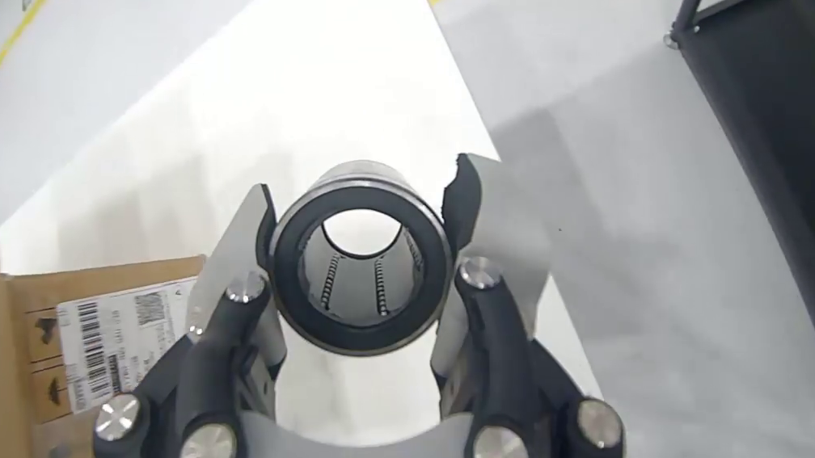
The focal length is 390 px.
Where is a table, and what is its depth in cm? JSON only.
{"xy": [320, 45], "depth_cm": 32.3}
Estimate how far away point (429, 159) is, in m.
0.272
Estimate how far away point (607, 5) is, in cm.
74.6
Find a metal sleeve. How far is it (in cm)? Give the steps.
Location: (361, 336)
Edges: (298, 199), (423, 334)
Size in the image = sqrt((423 - 298)**2 + (334 - 199)**2) = 184 px
Actual size ~ 4.9 cm
Depth = focal length * actual size / size in the image = 390 * 4.9 / 184 = 10.4 cm
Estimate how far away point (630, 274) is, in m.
0.702
